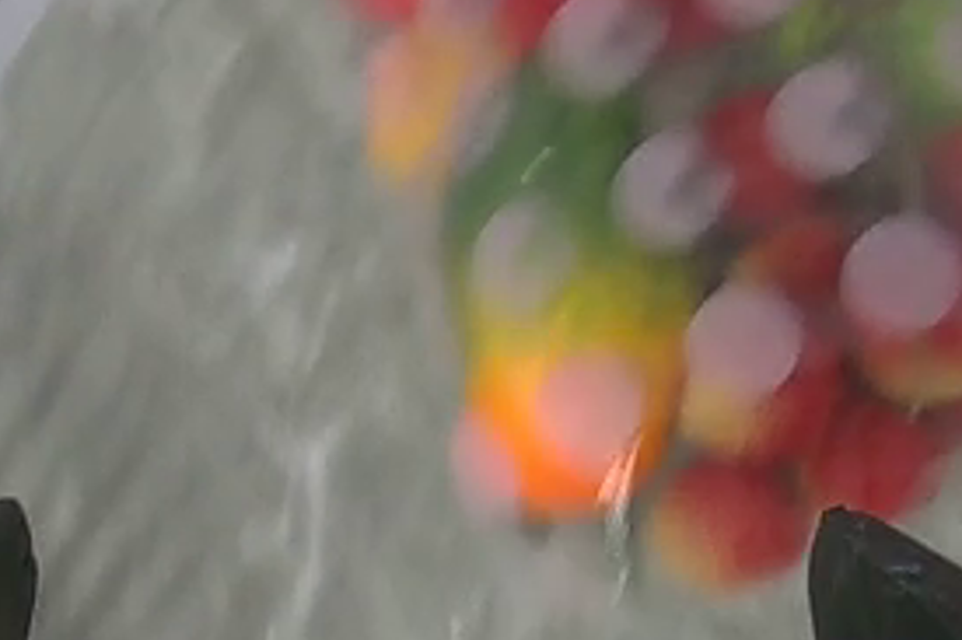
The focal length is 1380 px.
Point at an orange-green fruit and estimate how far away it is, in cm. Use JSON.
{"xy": [921, 299], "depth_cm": 32.0}
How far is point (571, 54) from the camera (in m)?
0.350
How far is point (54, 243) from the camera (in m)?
0.503
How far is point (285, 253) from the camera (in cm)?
47.6
